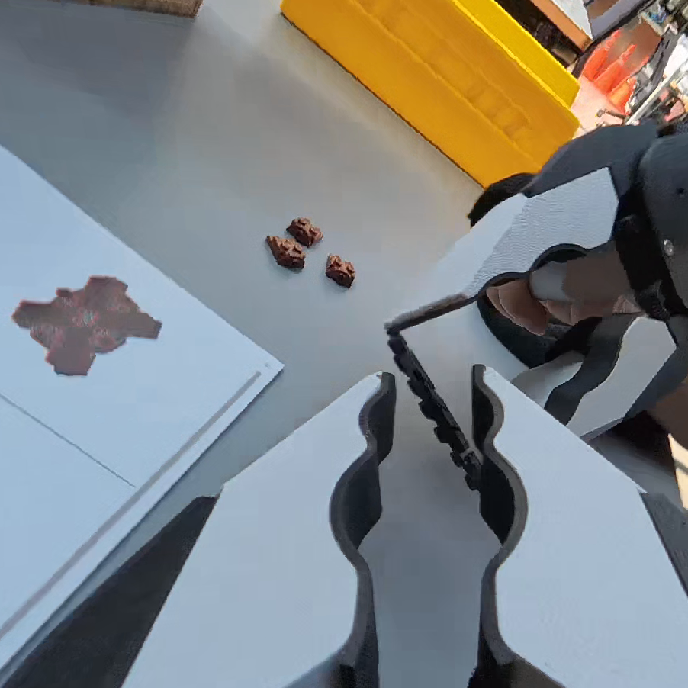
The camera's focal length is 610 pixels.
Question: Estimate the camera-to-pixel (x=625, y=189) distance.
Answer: Roughly 22.4 centimeters.

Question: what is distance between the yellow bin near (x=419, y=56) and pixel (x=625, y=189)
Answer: Looks like 40.4 centimeters.

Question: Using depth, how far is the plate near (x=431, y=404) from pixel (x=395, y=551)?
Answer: My estimate is 9.3 centimeters.

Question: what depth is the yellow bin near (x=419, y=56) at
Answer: Its depth is about 57.8 centimeters.

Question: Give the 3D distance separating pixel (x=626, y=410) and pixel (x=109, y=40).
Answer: Looks like 35.8 centimeters.

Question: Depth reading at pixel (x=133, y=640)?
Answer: 7.3 centimeters from the camera.

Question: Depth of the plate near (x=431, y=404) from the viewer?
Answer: About 18.0 centimeters.

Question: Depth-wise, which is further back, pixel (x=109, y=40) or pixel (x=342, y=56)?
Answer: It would be pixel (x=342, y=56).

